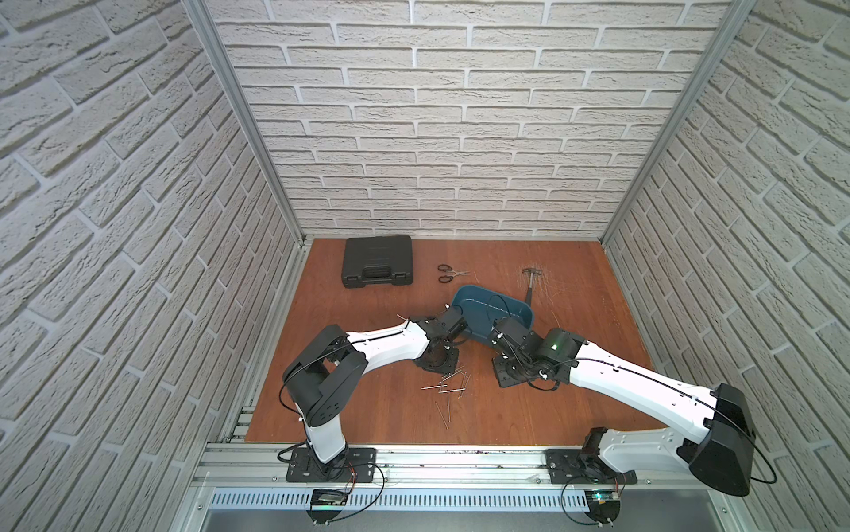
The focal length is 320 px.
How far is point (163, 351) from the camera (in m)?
0.643
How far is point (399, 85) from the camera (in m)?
0.844
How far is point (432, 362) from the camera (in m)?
0.767
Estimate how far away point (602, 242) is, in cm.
124.8
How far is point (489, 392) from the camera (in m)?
0.869
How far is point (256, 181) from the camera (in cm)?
98.3
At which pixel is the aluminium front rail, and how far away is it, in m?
(438, 469), 0.768 m
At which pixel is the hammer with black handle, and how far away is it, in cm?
(532, 272), 112.2 cm
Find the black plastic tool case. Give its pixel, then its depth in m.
(368, 260), 1.105 m
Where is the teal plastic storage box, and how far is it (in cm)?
(482, 308), 104.1 cm
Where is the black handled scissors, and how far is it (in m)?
(444, 278), 1.111 m
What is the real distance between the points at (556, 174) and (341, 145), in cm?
69.3
